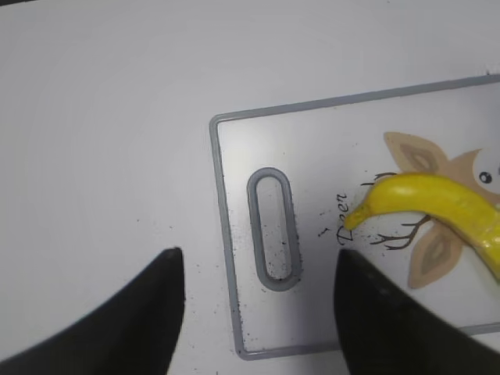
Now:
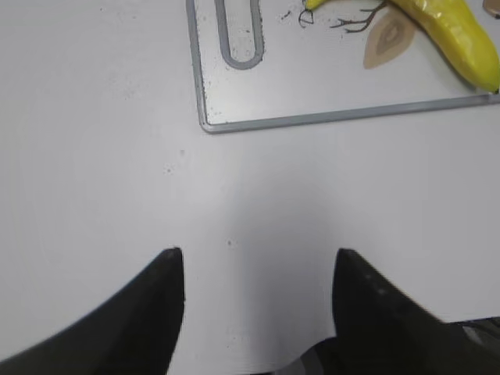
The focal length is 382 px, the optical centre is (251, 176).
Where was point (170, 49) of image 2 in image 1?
[204, 269]
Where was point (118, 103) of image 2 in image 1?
hidden
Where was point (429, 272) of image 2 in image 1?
out of view
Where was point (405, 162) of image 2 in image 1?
out of view
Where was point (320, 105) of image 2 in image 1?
hidden
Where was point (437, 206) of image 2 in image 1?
out of view
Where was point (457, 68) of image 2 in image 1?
out of view
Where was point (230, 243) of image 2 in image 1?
out of view
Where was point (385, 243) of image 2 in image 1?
out of view
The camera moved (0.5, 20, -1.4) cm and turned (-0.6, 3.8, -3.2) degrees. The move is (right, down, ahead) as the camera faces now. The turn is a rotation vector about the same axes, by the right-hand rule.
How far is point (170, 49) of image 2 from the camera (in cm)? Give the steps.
Same point in image 1: (204, 269)
Lens distortion: small
With the camera's turn undone = (204, 269) rotated by (0.6, -3.8, 3.2) degrees = (173, 262)
Parallax in y = 262 - 49 = 213 px
Pixels from centre = 262 - 176 = 86 px
Depth = (focal length * move down - pixels from centre * move ahead) / parallax = (382 * 20 - 86 * (-1.4)) / 213 = (7640 - (-120.4)) / 213 = 7760.4 / 213 = 36.4 cm
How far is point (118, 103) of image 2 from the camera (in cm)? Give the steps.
Same point in image 1: hidden, so can't triangulate
Depth by eye ~ 36.4 cm
